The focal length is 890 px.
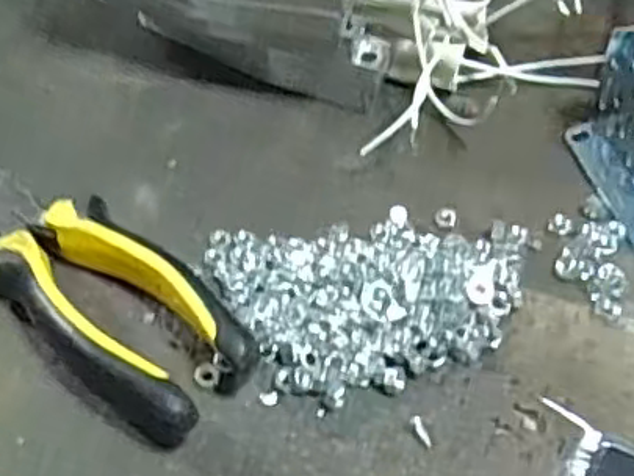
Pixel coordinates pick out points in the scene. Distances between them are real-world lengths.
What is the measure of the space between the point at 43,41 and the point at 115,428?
0.692 ft

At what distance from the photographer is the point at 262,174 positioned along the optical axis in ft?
1.153

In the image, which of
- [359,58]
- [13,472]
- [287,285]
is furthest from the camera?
[359,58]

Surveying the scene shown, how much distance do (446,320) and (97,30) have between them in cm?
22.8

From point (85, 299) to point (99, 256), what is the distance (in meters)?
0.019

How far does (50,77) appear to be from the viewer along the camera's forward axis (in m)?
0.397

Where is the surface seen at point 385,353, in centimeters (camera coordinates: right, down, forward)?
(2.2, 3.7, 28.5)

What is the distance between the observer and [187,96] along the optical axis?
38.8 centimetres

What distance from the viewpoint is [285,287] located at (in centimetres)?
30.5

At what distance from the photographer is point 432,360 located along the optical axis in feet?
0.945

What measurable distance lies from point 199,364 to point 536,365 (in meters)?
0.109

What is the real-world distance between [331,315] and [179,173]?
9.8 centimetres

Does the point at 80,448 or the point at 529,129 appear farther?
the point at 529,129

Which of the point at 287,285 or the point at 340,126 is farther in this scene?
the point at 340,126

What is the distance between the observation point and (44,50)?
410 mm

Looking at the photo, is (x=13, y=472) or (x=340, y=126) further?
(x=340, y=126)

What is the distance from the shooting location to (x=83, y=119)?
37.4cm

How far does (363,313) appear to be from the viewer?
29.2 centimetres

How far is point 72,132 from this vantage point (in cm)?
36.7

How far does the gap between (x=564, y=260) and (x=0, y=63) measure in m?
0.264

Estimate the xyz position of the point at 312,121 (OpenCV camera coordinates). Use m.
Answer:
(-0.002, -0.049, 0.372)

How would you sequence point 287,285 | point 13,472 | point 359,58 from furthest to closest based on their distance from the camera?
point 359,58
point 287,285
point 13,472

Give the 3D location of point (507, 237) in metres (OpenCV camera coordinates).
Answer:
(0.067, 0.000, 0.318)
